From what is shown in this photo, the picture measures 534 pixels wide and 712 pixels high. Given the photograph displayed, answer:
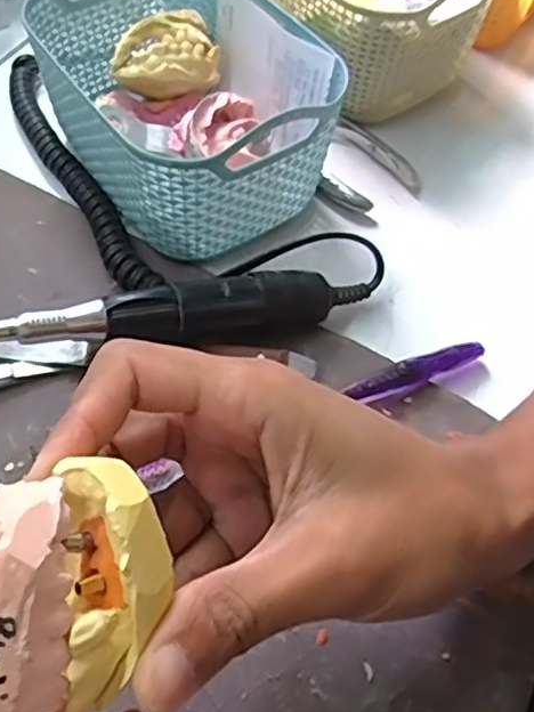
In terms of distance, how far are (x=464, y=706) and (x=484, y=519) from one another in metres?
0.096

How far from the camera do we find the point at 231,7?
0.375m

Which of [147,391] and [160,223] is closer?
[147,391]

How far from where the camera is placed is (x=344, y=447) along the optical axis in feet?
0.654

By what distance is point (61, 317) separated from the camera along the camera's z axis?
0.285 m

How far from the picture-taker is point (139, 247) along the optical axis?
359 mm

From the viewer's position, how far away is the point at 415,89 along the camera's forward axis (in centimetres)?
40.8

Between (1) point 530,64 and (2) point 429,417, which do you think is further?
(1) point 530,64

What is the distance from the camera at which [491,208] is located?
40.0 centimetres

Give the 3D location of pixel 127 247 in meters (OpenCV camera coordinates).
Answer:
(-0.070, -0.054, 0.340)

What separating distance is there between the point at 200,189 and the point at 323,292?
0.078 m

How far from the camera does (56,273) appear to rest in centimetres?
34.7

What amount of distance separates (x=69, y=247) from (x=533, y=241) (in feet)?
0.819

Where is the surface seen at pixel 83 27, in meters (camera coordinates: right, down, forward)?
(-0.106, -0.191, 0.379)

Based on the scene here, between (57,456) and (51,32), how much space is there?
0.946 feet

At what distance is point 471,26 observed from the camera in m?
0.398

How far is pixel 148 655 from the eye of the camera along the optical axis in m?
0.165

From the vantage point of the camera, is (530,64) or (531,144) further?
(530,64)

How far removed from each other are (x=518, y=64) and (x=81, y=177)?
1.009 ft

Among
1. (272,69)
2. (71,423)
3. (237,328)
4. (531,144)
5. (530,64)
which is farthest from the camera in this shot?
(530,64)

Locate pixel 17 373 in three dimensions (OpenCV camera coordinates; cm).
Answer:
(-11.2, 0.8, 30.9)

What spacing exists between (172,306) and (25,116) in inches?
7.40

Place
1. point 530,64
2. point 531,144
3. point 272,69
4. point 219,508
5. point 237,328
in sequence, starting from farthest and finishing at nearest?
point 530,64 > point 531,144 > point 272,69 > point 237,328 > point 219,508
